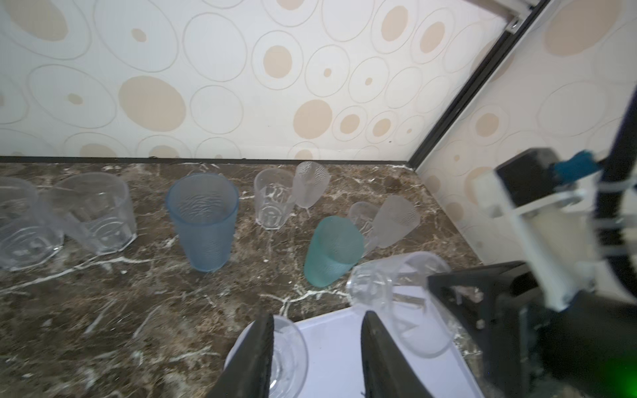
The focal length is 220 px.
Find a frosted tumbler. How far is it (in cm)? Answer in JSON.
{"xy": [337, 247], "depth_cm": 33.0}
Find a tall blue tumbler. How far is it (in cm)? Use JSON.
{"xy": [202, 198], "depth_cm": 32.0}
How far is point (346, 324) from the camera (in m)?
0.38
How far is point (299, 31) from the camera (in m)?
0.42
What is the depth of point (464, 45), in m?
0.55
